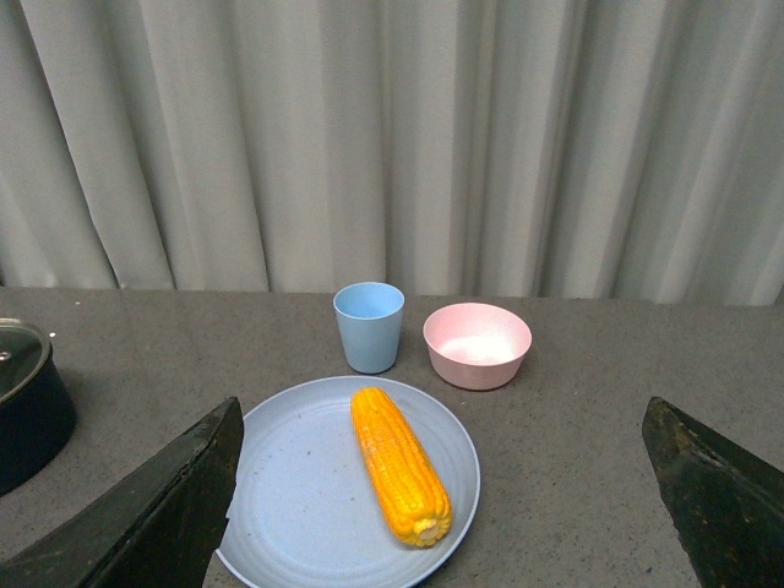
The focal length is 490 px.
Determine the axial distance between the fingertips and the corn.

About 162 mm

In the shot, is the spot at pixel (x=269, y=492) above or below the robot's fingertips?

Below

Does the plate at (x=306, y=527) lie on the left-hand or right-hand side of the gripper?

Left

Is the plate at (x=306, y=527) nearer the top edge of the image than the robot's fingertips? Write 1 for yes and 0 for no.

0

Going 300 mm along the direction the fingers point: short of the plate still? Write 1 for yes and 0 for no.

0

